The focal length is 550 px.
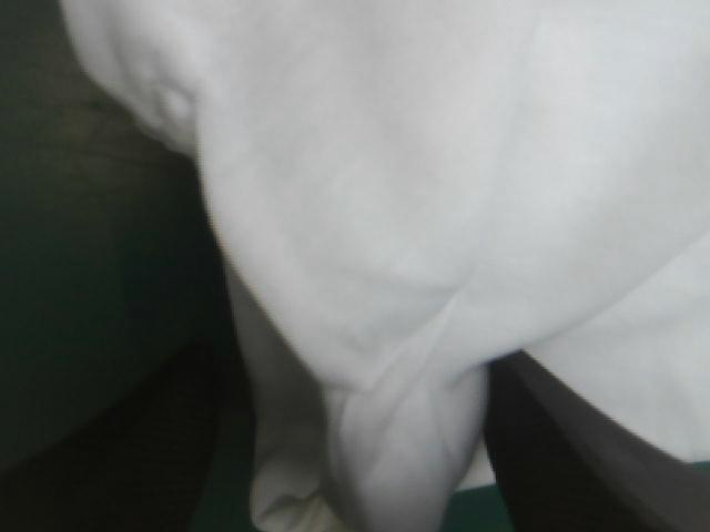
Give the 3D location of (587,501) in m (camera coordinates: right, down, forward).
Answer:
(0.032, 0.035, 0.074)

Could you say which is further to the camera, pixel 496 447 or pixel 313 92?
pixel 496 447

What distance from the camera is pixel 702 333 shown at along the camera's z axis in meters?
0.112

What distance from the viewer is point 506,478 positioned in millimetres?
107

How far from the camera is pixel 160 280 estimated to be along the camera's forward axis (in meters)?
0.106

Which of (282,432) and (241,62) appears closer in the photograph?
(241,62)

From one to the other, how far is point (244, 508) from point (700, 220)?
4.43 inches

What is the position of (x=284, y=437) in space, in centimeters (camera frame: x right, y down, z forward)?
(-1.4, 4.1, 11.4)

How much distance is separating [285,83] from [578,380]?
86 mm

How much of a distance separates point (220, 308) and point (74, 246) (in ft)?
0.095

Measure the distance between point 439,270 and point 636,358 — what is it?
0.189 ft

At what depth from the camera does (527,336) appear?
0.100m

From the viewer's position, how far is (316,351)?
0.085 metres

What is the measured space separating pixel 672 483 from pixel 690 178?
5.1cm

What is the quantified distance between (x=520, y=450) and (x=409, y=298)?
0.124 ft

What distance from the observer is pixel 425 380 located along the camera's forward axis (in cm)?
9.7

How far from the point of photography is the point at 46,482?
0.223ft

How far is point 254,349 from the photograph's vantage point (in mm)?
105

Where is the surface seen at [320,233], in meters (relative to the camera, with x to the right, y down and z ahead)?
(-0.004, -0.001, 0.080)

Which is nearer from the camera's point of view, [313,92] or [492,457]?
[313,92]

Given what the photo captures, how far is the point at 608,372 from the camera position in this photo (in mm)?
115
